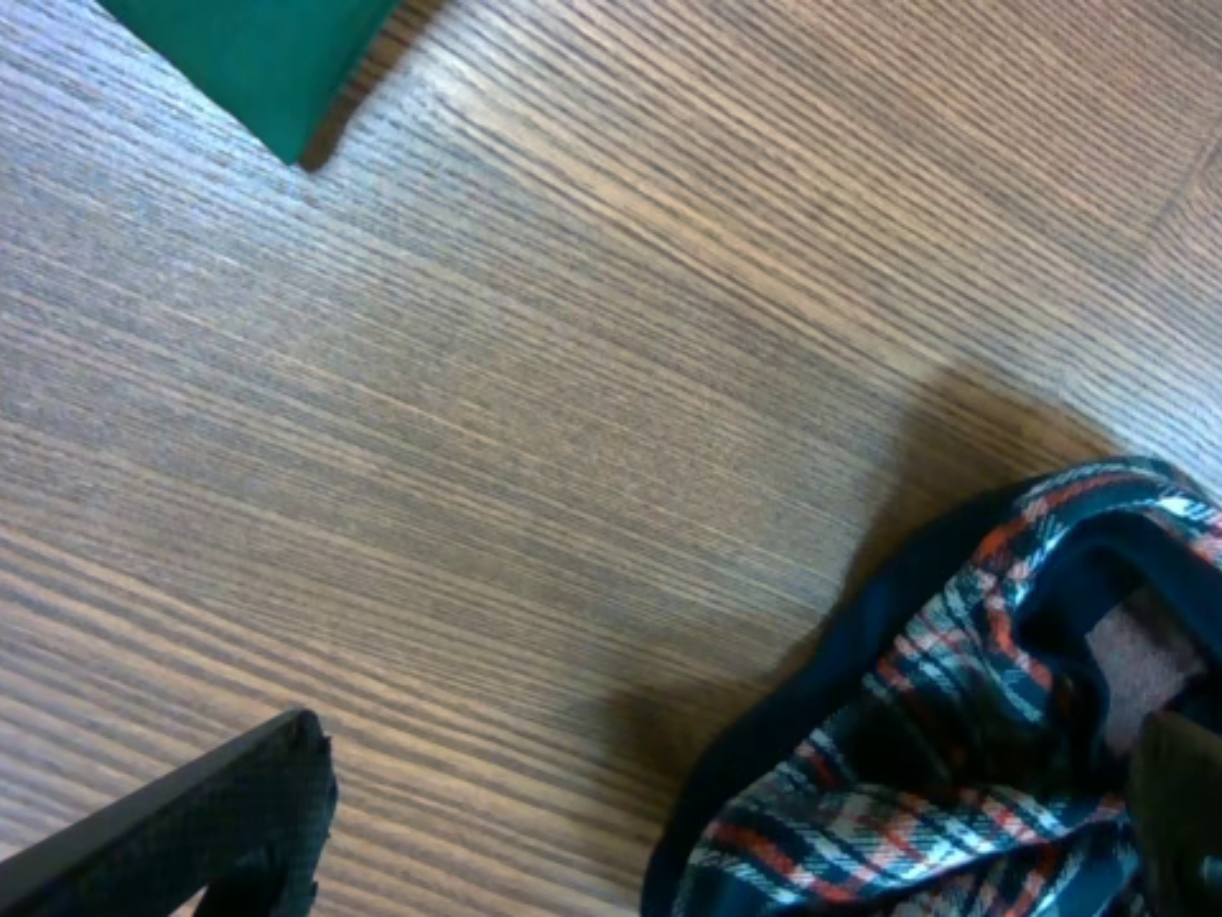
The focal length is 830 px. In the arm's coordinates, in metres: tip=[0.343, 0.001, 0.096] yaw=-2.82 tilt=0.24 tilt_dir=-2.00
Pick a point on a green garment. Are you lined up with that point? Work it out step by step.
Green garment: pixel (268, 52)
Spot straight below the gripper: (658, 477)
Offset right in the picture ≈ -0.069 m
Offset up in the picture ≈ 0.087 m
Picture right, in the arm's axes = (cos(yaw), sin(yaw)) = (cos(-2.82), sin(-2.82)) = (-0.949, -0.316)
Picture up, in the arm's axes = (-sin(yaw), cos(yaw)) = (0.316, -0.949)
Move = offset right × picture right + offset up × picture up = -0.069 × (-0.949, -0.316) + 0.087 × (0.316, -0.949) = (0.093, -0.061) m
Goal = tip + move = (0.343, 0.001) + (0.093, -0.061) = (0.436, -0.060) m
Distance to move = √(0.093² + (-0.061)²) = 0.111 m
Lined up (within 0.02 m)? 0.111 ≥ 0.02, so no
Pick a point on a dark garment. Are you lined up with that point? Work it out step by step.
Dark garment: pixel (925, 686)
Spot straight below the gripper: (658, 477)
Offset right in the picture ≈ 0.060 m
Offset up in the picture ≈ -0.046 m
Picture right, in the arm's axes = (cos(yaw), sin(yaw)) = (cos(-2.82), sin(-2.82)) = (-0.949, -0.316)
Picture up, in the arm's axes = (-sin(yaw), cos(yaw)) = (0.316, -0.949)
Move = offset right × picture right + offset up × picture up = 0.060 × (-0.949, -0.316) + (-0.046) × (0.316, -0.949) = (-0.071, 0.025) m
Goal = tip + move = (0.343, 0.001) + (-0.071, 0.025) = (0.272, 0.026) m
Distance to move = √((-0.071)² + 0.025²) = 0.075 m
Lined up (within 0.02 m)? 0.075 ≥ 0.02, so no
